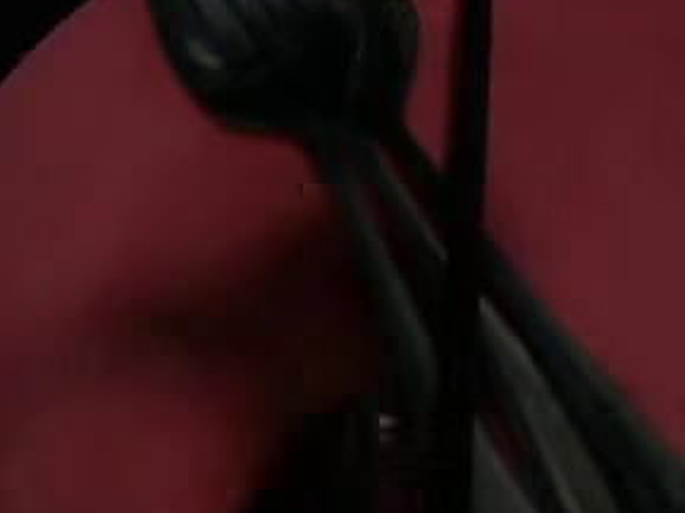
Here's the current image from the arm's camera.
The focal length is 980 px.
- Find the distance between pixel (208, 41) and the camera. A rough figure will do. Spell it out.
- Twenty centimetres.
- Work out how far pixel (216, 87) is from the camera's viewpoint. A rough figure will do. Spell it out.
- Twenty centimetres.
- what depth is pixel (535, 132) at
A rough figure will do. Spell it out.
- Eighteen centimetres.
